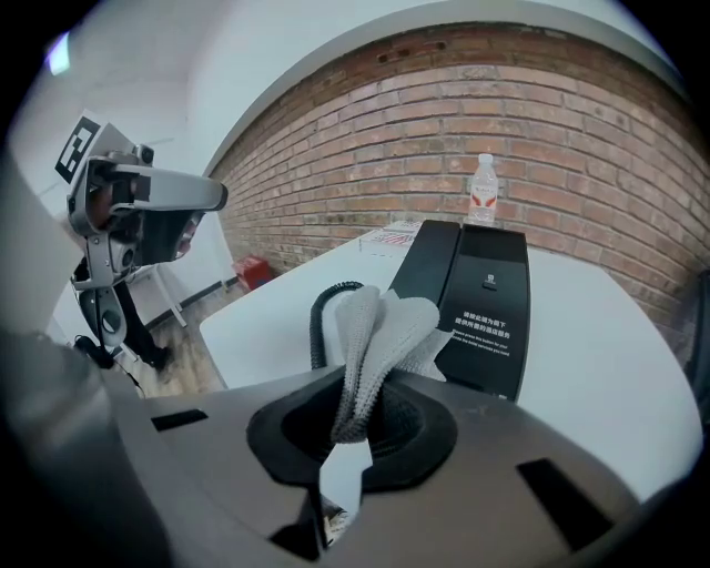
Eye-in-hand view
Tell me the distance from the camera to the bunched grey knitted cloth at (378, 333).
10.5 cm.
the spot at (310, 277) further than 20 cm from cam
Yes.
From where this photo was taken, how far away is the spot at (269, 332)?
19.7 cm.
How far is the spot at (427, 173) from where the picture was taken?
44.0 cm.
Quick one: depth of the spot at (330, 274)?
32.5 cm.
If you stretched a string from the bunched grey knitted cloth at (378, 333) straight to the spot at (269, 332), how long would it be?
16.0 cm.
depth of the spot at (353, 245)
47.2 cm.
